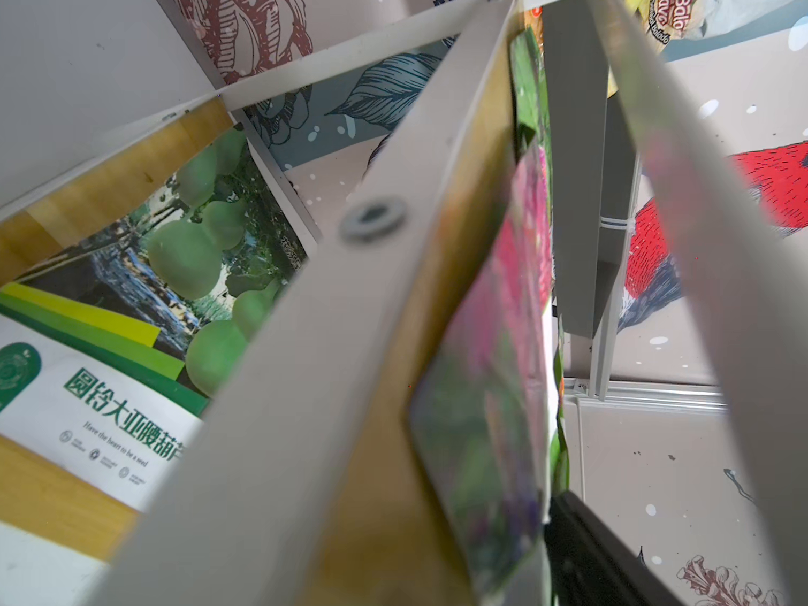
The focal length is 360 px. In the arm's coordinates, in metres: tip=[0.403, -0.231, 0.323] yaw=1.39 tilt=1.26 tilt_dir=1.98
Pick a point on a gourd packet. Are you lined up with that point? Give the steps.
Gourd packet: pixel (124, 331)
Where the gripper would land, going straight down: (80, 445)
Offset right in the picture ~ 0.013 m
Offset up in the picture ~ 0.044 m
Picture right, in the arm's axes = (cos(yaw), sin(yaw)) = (cos(1.39), sin(1.39)) = (0.180, 0.984)
Picture up, in the arm's axes = (-sin(yaw), cos(yaw)) = (-0.984, 0.180)
Move = offset right * picture right + offset up * picture up = 0.013 * (0.180, 0.984) + 0.044 * (-0.984, 0.180) = (-0.041, 0.021) m
New position = tip + move = (0.403, -0.231) + (-0.041, 0.021) = (0.362, -0.210) m
Distance to move = sqrt((-0.041)**2 + 0.021**2) = 0.046 m
Lined up (within 0.02 m)? 0.046 >= 0.02, so no
